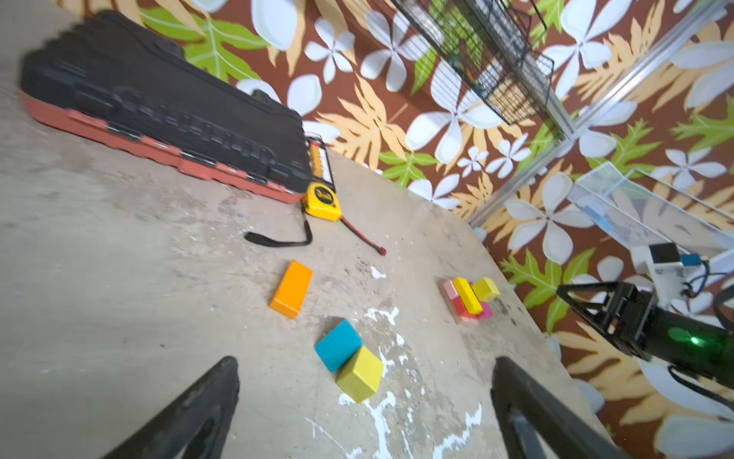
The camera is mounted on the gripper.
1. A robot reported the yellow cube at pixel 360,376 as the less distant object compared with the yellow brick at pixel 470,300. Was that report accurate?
Yes.
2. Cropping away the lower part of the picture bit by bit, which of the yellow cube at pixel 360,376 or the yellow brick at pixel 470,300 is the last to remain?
The yellow brick.
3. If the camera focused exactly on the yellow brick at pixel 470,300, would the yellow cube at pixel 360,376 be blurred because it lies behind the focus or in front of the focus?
In front of the focus.
